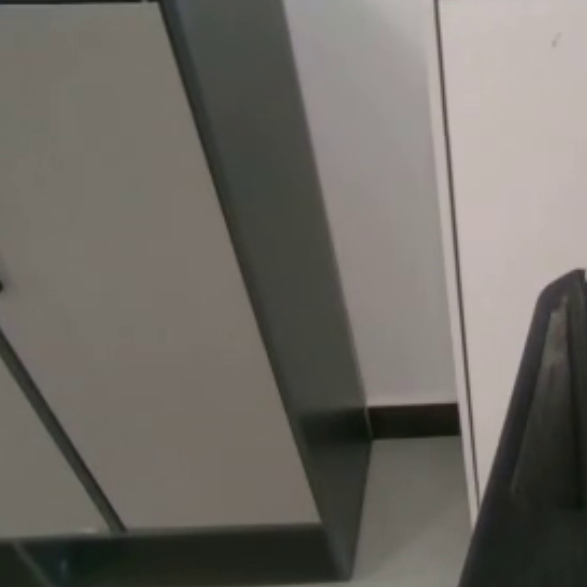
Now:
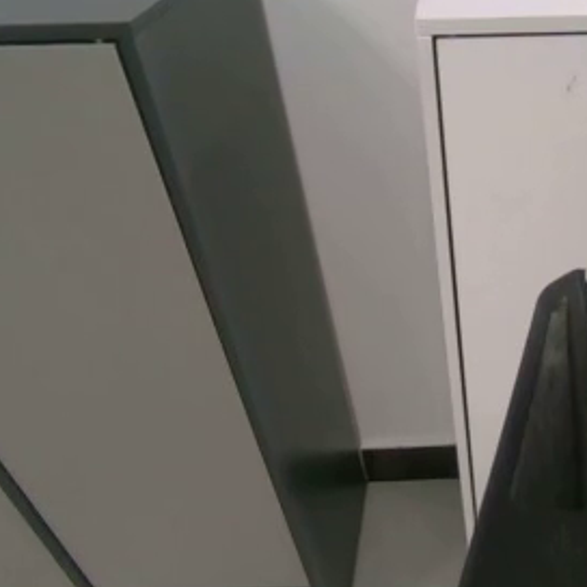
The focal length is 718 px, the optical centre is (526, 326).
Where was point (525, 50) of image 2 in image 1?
[515, 10]
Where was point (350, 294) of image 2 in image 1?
[358, 255]
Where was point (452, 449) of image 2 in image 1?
[453, 407]
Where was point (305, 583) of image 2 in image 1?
[317, 519]
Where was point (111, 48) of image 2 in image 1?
[154, 7]
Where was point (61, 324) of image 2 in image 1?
[102, 263]
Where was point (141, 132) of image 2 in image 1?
[179, 83]
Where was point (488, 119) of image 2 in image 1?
[483, 72]
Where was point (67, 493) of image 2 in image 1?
[101, 427]
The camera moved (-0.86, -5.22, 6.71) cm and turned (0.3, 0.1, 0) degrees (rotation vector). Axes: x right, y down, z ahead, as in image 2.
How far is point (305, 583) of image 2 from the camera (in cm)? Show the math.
Match in image 1: (317, 519)
Lens distortion: small
Without the rotation = (317, 519) rotated by (-0.3, -0.1, 0) degrees = (315, 523)
Parallax in y = 523 − 583 = -60 px
Pixels from centre = 523 − 326 = 197 px
Depth = (focal length × move down − pixels from centre × move ahead) / parallax = (718 × (-5.22) − 197 × 6.71) / (-60) = (-3747.96 − 1321.87) / (-60) = -5069.83 / (-60) = 84.5 cm
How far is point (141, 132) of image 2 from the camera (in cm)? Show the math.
Match in image 1: (179, 83)
Lens distortion: small
Without the rotation = (179, 83) rotated by (-0.3, -0.1, 0) degrees = (178, 87)
Parallax in y = 87 − 132 = -45 px
Pixels from centre = 87 − 326 = -239 px
Depth = (focal length × move down − pixels from centre × move ahead) / parallax = (718 × (-5.22) − (-239) × 6.71) / (-45) = (-3747.96 − (-1603.69)) / (-45) = -2144.27 / (-45) = 47.7 cm
